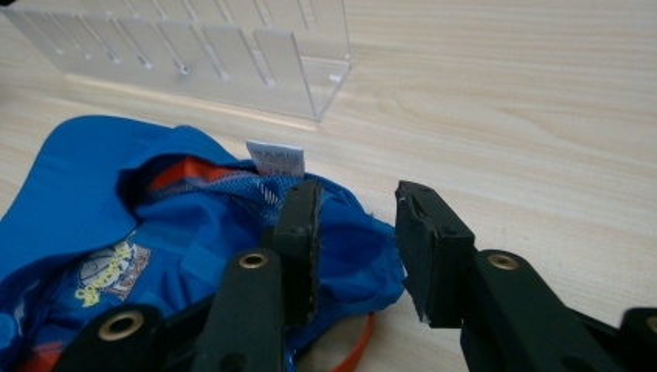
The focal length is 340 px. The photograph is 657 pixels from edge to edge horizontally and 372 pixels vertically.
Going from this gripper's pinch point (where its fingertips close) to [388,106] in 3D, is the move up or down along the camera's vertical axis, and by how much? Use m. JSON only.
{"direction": "up", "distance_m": 0.061}

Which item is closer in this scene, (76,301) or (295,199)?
(295,199)

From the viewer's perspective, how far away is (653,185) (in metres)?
0.170

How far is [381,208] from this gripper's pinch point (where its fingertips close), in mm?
78

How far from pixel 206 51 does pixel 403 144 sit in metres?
0.145

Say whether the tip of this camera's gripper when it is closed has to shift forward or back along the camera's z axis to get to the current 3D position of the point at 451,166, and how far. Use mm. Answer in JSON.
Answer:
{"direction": "forward", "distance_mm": 83}

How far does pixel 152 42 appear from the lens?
241 millimetres

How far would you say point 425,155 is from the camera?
20.3 centimetres

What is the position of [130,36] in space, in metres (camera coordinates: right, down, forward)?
(-0.144, -0.109, 0.245)

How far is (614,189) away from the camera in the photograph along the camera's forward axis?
0.562ft

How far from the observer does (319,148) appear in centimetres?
22.0

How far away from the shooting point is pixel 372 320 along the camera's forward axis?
0.503 ft

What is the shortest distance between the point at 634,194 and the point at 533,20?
0.517 ft

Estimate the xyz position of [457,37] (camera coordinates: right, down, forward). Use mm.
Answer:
(101, -114, 260)

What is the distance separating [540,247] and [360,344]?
0.321 ft

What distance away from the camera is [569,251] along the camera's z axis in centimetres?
15.8

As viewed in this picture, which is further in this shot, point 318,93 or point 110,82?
point 110,82

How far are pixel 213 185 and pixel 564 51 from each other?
24.9 centimetres

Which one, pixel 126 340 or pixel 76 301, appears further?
pixel 76 301

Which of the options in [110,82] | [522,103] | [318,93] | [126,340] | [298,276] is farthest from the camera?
[110,82]

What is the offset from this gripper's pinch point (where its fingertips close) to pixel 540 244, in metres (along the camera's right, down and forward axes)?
(0.094, 0.022, 0.050)

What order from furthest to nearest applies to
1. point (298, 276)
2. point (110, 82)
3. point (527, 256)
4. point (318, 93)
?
point (110, 82), point (318, 93), point (527, 256), point (298, 276)

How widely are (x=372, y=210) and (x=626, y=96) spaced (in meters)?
0.170

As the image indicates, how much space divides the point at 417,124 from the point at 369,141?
3.3 cm

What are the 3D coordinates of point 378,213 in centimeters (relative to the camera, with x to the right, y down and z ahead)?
(2.8, 1.5, 18.6)

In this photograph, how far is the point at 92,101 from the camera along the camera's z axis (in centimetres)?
29.6

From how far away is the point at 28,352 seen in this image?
0.159 meters
